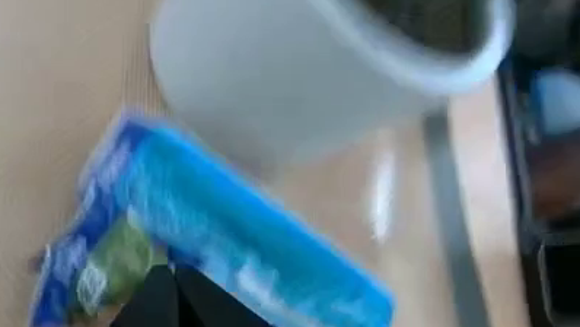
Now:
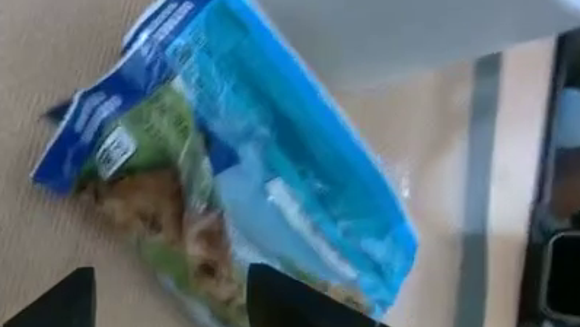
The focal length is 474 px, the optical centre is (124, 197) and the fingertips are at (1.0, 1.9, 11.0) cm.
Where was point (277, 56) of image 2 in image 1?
[210, 175]
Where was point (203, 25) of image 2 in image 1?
[142, 161]
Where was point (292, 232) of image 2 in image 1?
[265, 313]
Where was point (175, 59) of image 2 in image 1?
[125, 193]
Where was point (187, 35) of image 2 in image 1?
[130, 173]
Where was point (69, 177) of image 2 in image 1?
[60, 316]
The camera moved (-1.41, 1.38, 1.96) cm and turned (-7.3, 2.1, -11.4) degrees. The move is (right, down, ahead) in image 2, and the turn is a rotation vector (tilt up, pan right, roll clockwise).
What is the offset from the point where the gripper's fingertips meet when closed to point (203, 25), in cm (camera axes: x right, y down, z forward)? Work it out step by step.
Match in image 1: (142, 161)
Lens distortion: small
Corrected for the turn = (142, 161) rotated by (7.3, -2.1, 11.4) degrees = (138, 102)
Parallax in y = 102 - 25 = 77 px
Pixels from centre = 102 - 197 = -95 px
Depth = (focal length * move down - pixels from centre * move ahead) / parallax = (474 * 1.38 - (-95) * 1.96) / 77 = (654.12 - (-186.2)) / 77 = 840.32 / 77 = 10.9 cm
Right of the camera = (x - centre x) * depth / focal length = (203 - 124) * 10.9 / 474 = 1.8 cm
Down from the camera = (y - centre y) * depth / focal length = (25 - 197) * 10.9 / 474 = -4.0 cm
From the fingertips = (right, down, depth) - fingertips = (1.8, -4.0, 10.9) - (1.0, 1.9, 11.0) = (0.8, -5.9, -0.1) cm
If I closed now, would that point be between the fingertips? no
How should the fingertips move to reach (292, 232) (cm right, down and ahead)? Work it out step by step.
Match in image 1: (265, 313)
Lens distortion: small
Corrected for the turn = (265, 313) rotated by (7.3, -2.1, 11.4) degrees = (224, 273)
Parallax in x = 224 - 292 = -68 px
Pixels from centre = 224 - 124 = 100 px
Depth = (focal length * move right - pixels from centre * move ahead) / parallax = (474 * (-1.41) - 100 * 1.96) / (-68) = (-668.34 - 196) / (-68) = -864.34 / (-68) = 12.7 cm
Right of the camera = (x - centre x) * depth / focal length = (292 - 124) * 12.7 / 474 = 4.5 cm
Down from the camera = (y - centre y) * depth / focal length = (232 - 197) * 12.7 / 474 = 0.9 cm
From the fingertips = (right, down, depth) - fingertips = (4.5, 0.9, 12.7) - (1.0, 1.9, 11.0) = (3.5, -1.0, 1.7) cm
If I closed now, would that point be between the fingertips? no
